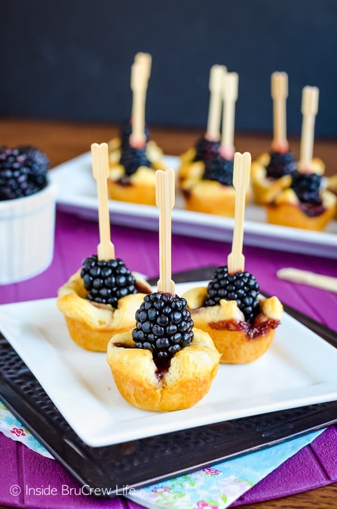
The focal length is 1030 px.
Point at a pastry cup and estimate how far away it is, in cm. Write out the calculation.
Pixel: (163, 382)
Endpoints: (111, 371), (215, 373)
Apparent size = sqrt((215 - 111)^2 + (373 - 371)^2) = 104 px
Real size: about 4.5 cm
Distance = focal length * real size / apparent size = 1030 * 4.5 / 104 = 44.6 cm
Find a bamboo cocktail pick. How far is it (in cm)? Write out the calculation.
Pixel: (164, 227)
Endpoints: (164, 171), (165, 292)
Apparent size = sqrt((165 - 164)^2 + (292 - 171)^2) = 121 px
Real size: about 5.3 cm
Distance = focal length * real size / apparent size = 1030 * 5.3 / 121 = 45.1 cm
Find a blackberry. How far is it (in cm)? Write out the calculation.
Pixel: (163, 325)
Endpoints: (160, 359), (165, 293)
Apparent size = sqrt((165 - 160)^2 + (359 - 293)^2) = 66 px
Real size: about 2.9 cm
Distance = focal length * real size / apparent size = 1030 * 2.9 / 66 = 45.3 cm
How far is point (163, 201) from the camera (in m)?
0.442
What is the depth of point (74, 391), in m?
0.452
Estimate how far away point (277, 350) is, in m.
0.500
